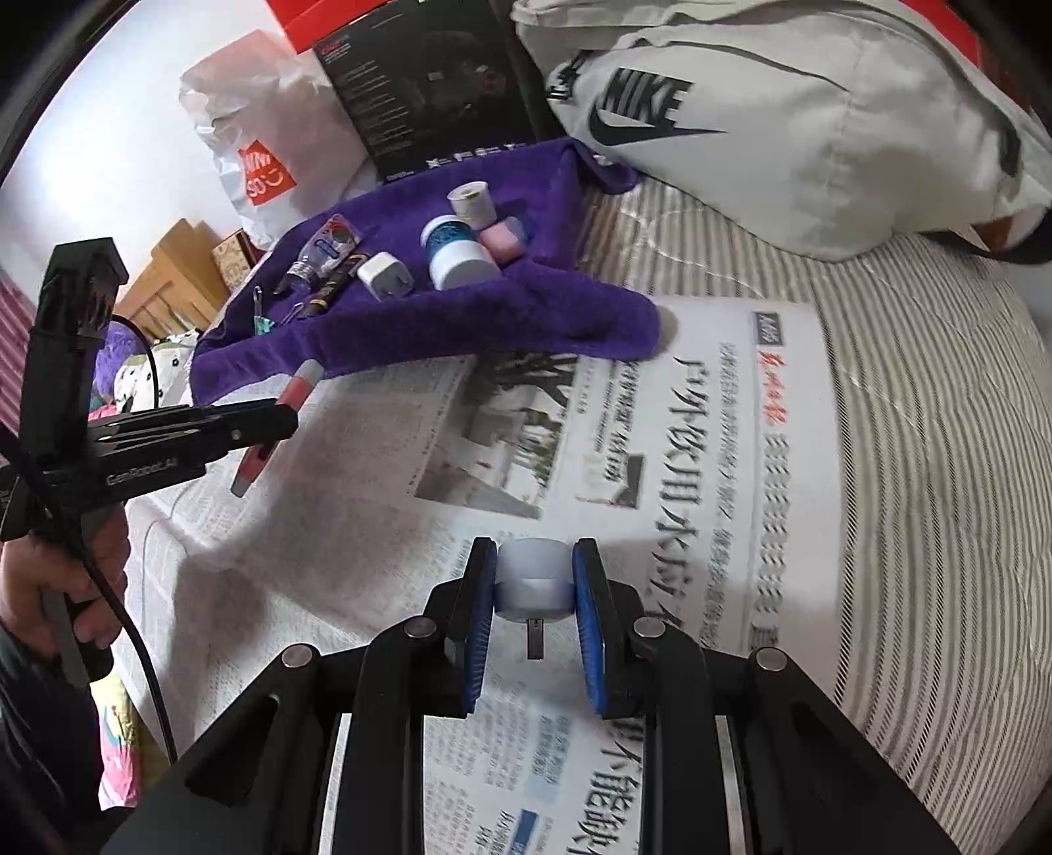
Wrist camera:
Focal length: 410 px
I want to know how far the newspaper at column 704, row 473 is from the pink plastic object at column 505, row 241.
17.8 cm
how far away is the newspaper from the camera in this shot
14.2 cm
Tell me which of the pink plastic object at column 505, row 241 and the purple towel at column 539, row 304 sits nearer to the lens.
the purple towel
